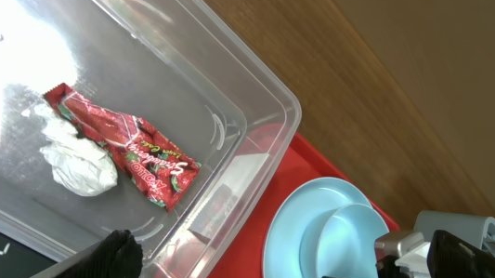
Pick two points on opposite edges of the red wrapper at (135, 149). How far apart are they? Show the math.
Physical size ≈ 13.5 cm
Edges: (58, 85), (184, 190)
Size in pixels = √((184 − 58)² + (190 − 85)²) = 164 px
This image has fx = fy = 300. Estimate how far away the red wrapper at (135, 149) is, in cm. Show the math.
Distance from the camera = focal length × physical size / size in pixels = 300 × 13.5 / 164 = 24.7 cm
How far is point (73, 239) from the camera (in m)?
0.24
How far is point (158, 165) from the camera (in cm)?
27.3
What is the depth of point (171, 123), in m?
0.30
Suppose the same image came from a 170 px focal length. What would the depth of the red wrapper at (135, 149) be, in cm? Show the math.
Distance from the camera = focal length × physical size / size in pixels = 170 × 13.5 / 164 = 14.0 cm
